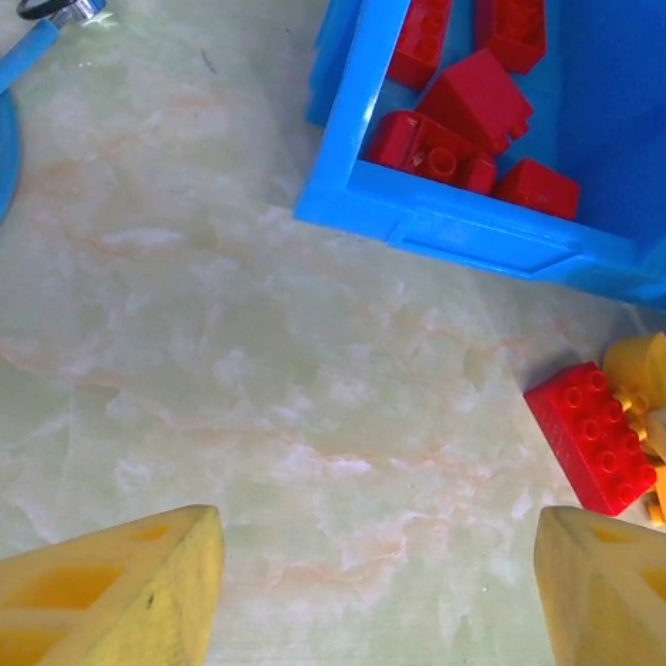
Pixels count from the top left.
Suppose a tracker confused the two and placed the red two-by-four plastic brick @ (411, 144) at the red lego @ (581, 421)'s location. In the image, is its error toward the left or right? right
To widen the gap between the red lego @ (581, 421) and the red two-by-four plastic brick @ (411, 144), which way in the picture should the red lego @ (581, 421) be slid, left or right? right
